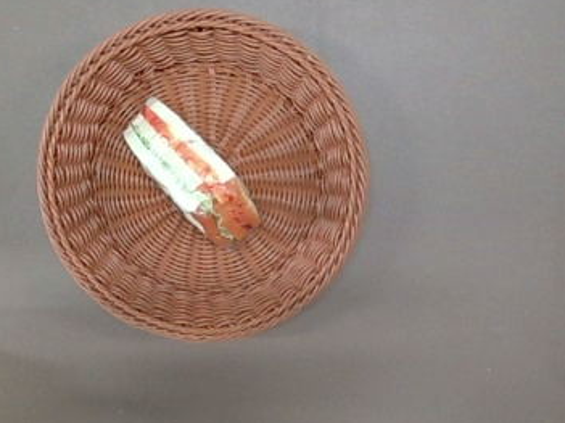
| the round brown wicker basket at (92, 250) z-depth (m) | 0.589 |
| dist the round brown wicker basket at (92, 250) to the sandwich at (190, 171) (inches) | 5.8 |
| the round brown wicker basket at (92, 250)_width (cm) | 29.3 |
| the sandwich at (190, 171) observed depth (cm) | 50.2 |
